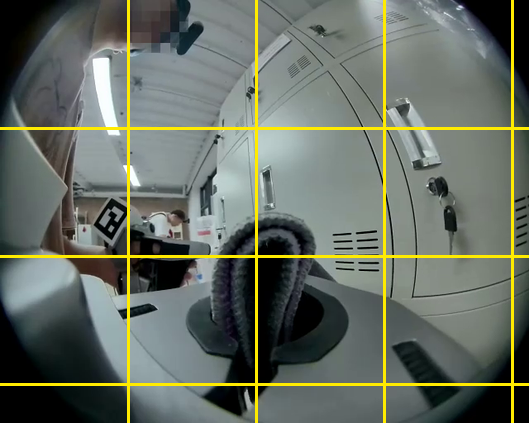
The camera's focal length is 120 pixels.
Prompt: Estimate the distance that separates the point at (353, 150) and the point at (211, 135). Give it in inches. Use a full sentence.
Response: The distance from the point at (353, 150) to the point at (211, 135) is 102.1 inches.

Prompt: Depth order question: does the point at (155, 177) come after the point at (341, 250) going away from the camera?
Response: yes

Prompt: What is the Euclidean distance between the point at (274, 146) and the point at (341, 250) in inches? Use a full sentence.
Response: The point at (274, 146) and the point at (341, 250) are 10.4 inches apart.

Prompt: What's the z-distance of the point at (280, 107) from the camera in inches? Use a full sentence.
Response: Relative to the camera, the point at (280, 107) sits at a depth of 10.4 inches.

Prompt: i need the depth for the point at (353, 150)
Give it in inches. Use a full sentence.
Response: The estimated depth of the point at (353, 150) from the camera is 6.1 inches.

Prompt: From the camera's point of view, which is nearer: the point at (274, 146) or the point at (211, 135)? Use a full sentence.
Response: In the comparison between the point at (274, 146) and the point at (211, 135), the closer to the camera is the point at (274, 146).

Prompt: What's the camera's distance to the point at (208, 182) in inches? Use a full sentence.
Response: The point at (208, 182) has a depth from the camera of 138.4 inches.

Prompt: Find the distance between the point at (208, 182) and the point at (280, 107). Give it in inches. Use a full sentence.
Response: The vector from the point at (208, 182) to the point at (280, 107) has a length of 149.6 inches.

